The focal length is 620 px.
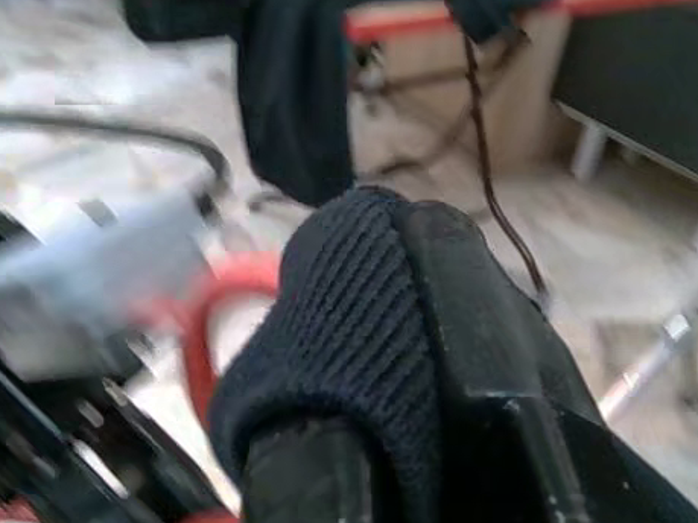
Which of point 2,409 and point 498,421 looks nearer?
point 498,421

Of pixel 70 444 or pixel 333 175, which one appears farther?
pixel 333 175

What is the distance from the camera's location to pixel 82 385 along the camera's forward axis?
0.180m

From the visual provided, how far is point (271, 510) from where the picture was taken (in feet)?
0.238

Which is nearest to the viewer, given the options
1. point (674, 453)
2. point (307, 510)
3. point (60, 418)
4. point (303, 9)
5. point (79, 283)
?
point (307, 510)

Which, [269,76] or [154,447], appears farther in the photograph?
[269,76]

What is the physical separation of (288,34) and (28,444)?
57.1 centimetres

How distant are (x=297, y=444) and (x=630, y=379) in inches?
36.60

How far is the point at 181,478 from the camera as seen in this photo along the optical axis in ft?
0.674

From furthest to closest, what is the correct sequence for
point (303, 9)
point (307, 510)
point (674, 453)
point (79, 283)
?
point (674, 453) > point (303, 9) > point (79, 283) > point (307, 510)

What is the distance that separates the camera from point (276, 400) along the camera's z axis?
0.266ft

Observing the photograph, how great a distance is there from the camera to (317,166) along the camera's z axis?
69.5cm

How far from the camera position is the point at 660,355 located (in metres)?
0.884

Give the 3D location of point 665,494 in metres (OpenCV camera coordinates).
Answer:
(0.040, 0.030, 0.078)

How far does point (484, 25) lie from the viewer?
67.0 centimetres

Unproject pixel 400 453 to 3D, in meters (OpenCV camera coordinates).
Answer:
(0.007, 0.025, 0.078)

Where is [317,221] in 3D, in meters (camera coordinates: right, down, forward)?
(-0.005, -0.006, 0.088)

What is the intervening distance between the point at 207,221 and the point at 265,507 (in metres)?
0.119

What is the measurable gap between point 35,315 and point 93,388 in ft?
0.166

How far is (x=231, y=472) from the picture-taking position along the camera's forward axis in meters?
0.085

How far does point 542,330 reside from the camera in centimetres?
8.5
